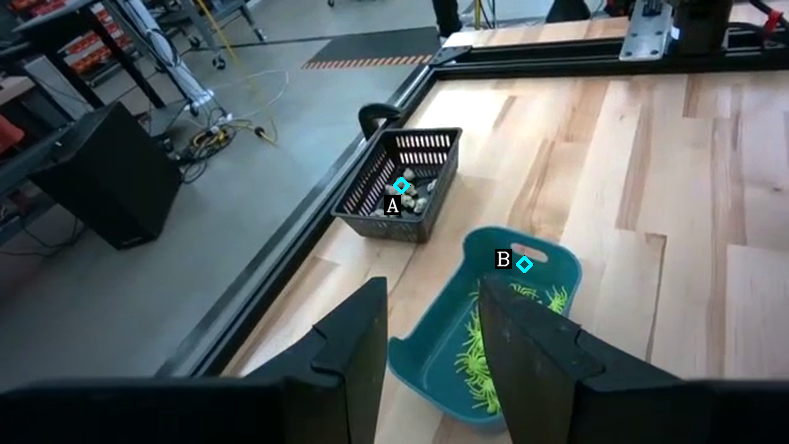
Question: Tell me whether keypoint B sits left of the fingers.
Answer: no

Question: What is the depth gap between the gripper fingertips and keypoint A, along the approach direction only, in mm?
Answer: around 393 millimetres

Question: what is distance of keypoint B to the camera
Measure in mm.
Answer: around 351 millimetres

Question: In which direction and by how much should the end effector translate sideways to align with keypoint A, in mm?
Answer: left by 8 millimetres

